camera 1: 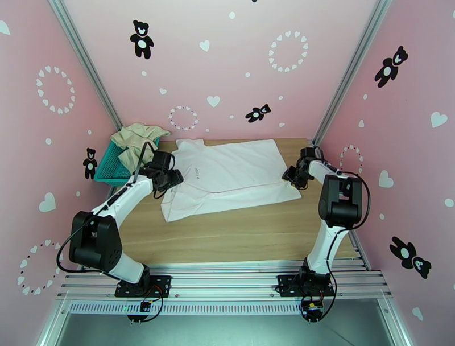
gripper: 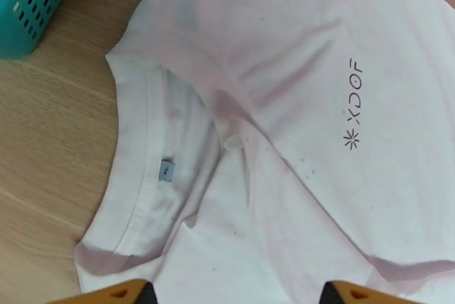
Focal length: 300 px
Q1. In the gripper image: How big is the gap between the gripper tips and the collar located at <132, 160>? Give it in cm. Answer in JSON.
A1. {"answer_cm": 13.4}

